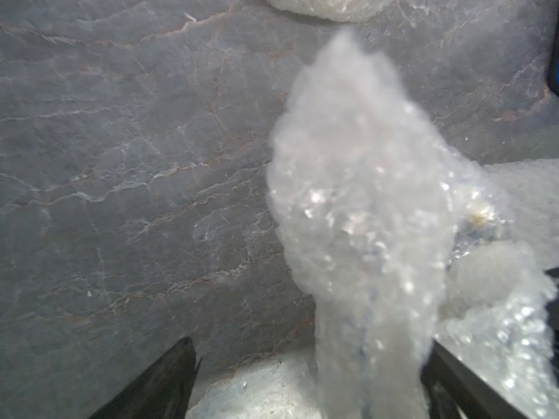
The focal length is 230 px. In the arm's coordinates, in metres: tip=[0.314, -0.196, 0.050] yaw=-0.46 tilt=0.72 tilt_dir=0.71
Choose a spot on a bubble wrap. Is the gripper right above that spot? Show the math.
Bubble wrap: at (340, 15)
Going straight down, the gripper lands at: (281, 318)
Error right in the image ~ 0.041 m
Error up in the image ~ 0.202 m
Image right, in the arm's axes = (cos(yaw), sin(yaw)) = (cos(-0.46), sin(-0.46)) = (0.896, -0.444)
Image up, in the arm's axes = (-sin(yaw), cos(yaw)) = (0.444, 0.896)
Move = error right * image right + error up * image up = 0.041 * (0.896, -0.444) + 0.202 * (0.444, 0.896) = (0.126, 0.163) m
New position = tip + move = (0.314, -0.196) + (0.126, 0.163) = (0.440, -0.033) m
Length of the move = sqrt(0.126**2 + 0.163**2) = 0.206 m
Lined up (within 0.02 m)? 0.206 >= 0.02, so no
